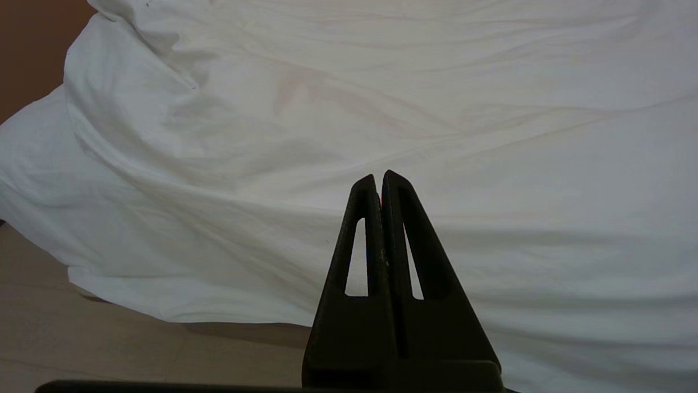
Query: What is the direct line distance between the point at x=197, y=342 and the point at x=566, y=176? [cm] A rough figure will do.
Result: 76
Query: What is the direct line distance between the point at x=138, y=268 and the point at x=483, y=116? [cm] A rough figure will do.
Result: 54
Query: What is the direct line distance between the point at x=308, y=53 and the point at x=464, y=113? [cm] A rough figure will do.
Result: 21
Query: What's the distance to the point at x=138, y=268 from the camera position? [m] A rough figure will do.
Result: 0.56
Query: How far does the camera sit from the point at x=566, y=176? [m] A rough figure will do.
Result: 0.32
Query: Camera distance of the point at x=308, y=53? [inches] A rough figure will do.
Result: 19
